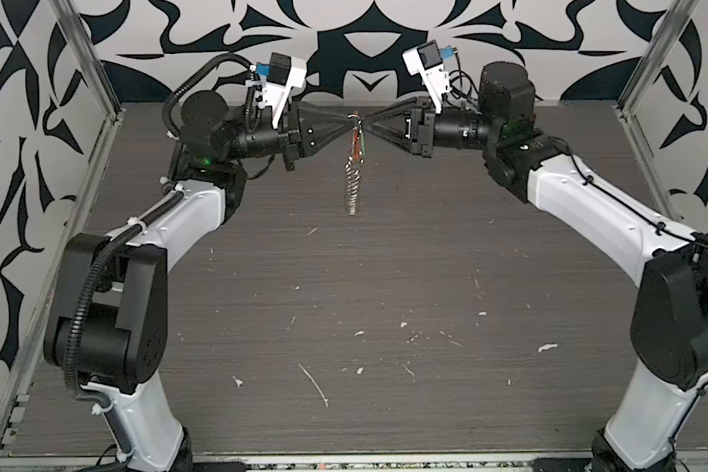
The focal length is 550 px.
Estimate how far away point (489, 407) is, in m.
0.83
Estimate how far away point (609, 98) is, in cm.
128.6
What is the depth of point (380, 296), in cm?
94.7
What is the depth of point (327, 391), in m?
0.84
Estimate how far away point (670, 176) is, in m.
1.17
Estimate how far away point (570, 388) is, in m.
0.85
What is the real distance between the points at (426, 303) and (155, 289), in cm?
54.6
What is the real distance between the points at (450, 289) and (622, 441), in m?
0.36
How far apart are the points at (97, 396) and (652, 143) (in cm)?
117.6
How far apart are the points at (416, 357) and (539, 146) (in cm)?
41.5
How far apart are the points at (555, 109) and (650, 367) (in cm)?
82.6
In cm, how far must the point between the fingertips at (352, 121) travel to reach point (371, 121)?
2.6
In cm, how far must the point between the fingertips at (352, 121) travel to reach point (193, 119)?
21.7
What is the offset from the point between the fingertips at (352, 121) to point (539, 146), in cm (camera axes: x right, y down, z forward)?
22.9, 3.6, -8.7
